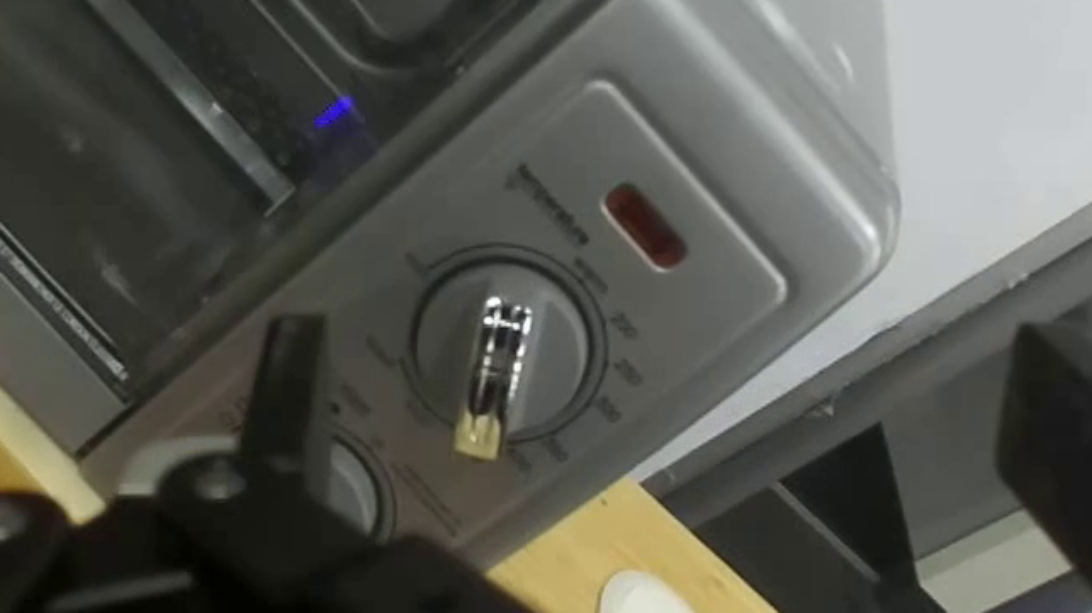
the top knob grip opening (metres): 0.038
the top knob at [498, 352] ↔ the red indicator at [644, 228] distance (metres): 0.039
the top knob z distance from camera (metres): 0.246
